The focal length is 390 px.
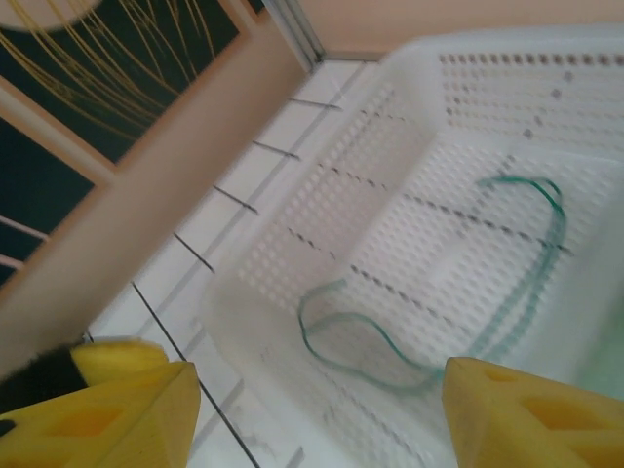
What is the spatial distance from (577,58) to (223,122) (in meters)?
0.54

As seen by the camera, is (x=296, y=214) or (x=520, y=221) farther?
(x=296, y=214)

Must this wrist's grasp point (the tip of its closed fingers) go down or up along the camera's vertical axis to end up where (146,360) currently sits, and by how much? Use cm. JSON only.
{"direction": "down", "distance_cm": 4.9}

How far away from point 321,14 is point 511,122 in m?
0.42

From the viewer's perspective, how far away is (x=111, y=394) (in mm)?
73

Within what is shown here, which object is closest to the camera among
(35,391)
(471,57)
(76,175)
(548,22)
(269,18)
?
(35,391)

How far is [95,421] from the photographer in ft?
0.23

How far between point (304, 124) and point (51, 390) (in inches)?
18.75

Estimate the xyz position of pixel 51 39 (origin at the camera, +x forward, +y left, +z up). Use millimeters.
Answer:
(506, 346, 263)

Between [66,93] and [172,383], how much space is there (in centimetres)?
60.3

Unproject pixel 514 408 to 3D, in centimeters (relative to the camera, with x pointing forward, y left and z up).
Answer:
(6.6, -3.5, -2.9)

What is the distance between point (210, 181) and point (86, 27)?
0.910 ft

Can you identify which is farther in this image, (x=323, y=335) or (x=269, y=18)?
(x=269, y=18)

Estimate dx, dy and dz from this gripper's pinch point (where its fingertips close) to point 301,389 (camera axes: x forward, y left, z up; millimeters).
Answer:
(168, 9, -69)

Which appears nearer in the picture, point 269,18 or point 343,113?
point 343,113

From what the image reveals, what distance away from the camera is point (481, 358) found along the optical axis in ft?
0.96

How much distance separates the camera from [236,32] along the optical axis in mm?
652

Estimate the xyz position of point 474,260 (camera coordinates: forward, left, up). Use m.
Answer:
(0.339, -0.144, -0.020)

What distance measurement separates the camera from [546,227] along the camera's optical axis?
0.32 m

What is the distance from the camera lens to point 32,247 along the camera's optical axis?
0.58m

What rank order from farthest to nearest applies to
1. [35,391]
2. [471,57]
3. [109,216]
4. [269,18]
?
[269,18]
[109,216]
[471,57]
[35,391]

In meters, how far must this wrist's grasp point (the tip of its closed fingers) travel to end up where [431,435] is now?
0.24

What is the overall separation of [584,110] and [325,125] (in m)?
0.34

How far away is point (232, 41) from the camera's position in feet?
2.15

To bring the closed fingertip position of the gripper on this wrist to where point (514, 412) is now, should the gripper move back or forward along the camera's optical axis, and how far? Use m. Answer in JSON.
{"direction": "back", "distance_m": 0.028}

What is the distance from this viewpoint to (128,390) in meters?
0.07

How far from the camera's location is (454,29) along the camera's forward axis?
494 millimetres
